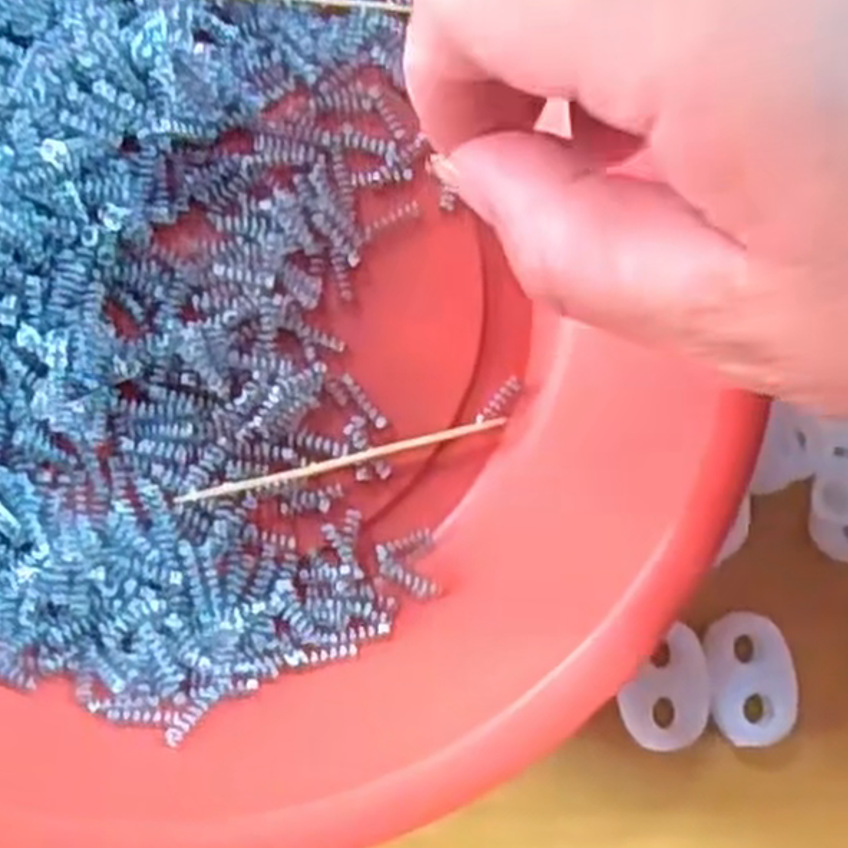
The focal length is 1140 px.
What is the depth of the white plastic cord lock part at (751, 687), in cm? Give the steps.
Opposite edges: (745, 611), (759, 748)
Physical size ≈ 2.4 cm
Size in the image = √((759 - 745)² + (748 - 611)²) = 138 px
Depth = focal length × physical size / size in the image = 1140 × 2.4 / 138 = 19.8 cm
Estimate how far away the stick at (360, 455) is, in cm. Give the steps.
Opposite edges: (176, 504), (509, 420)
Physical size ≈ 6.0 cm
Size in the image = √((509 - 176)² + (504 - 420)²) = 343 px
Depth = focal length × physical size / size in the image = 1140 × 6.0 / 343 = 19.9 cm
